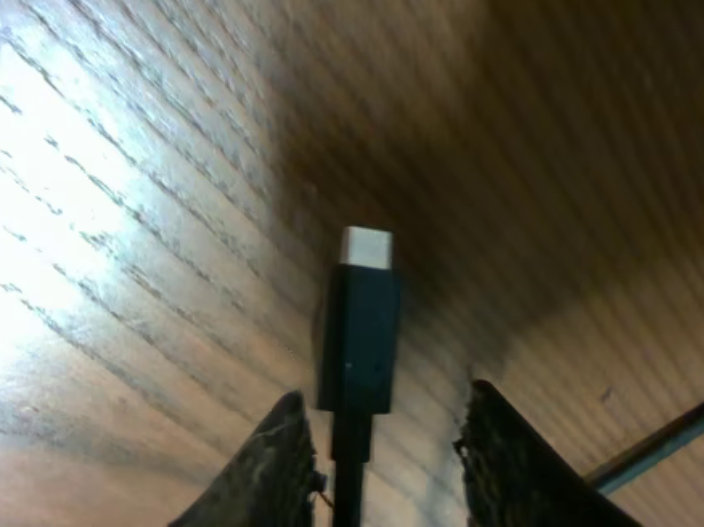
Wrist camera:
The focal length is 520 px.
how far up or down should you move the gripper, in its own frame, to line up on the charger connector at column 360, row 334? Answer in inches.
=> 0.8 inches up.
